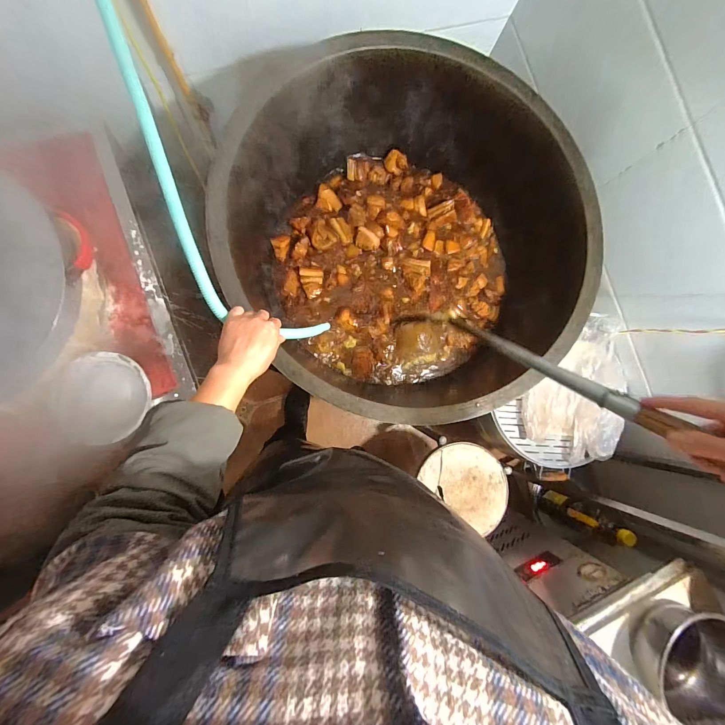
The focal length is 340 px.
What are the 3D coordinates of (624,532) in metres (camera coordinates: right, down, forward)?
(0.760, 0.494, 0.986)

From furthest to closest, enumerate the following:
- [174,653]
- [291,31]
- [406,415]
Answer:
[291,31] → [406,415] → [174,653]

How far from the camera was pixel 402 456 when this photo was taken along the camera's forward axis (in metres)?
1.431

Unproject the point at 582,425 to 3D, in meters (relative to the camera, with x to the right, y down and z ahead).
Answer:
(0.636, 0.183, 0.982)

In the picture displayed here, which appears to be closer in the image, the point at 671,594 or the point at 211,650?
the point at 211,650

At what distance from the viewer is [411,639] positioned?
0.603 feet

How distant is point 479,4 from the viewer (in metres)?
0.960

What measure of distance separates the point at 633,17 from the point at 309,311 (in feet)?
3.262

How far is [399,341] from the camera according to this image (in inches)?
34.22

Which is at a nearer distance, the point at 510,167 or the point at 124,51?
the point at 124,51

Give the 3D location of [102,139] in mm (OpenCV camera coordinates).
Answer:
(-557, -479, 728)

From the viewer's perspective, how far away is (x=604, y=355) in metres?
0.996

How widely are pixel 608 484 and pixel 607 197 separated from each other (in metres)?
1.006

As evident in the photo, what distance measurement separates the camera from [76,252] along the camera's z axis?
612mm

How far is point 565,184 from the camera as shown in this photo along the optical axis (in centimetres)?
73.4

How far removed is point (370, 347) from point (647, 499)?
3.710ft

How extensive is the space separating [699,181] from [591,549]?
1.045 m

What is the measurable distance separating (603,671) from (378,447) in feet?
4.016

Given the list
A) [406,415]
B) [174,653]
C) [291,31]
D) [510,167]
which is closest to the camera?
[174,653]

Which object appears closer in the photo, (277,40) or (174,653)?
(174,653)

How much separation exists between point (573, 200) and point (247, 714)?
91.9 centimetres

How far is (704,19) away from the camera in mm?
709

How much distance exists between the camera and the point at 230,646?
0.168 meters
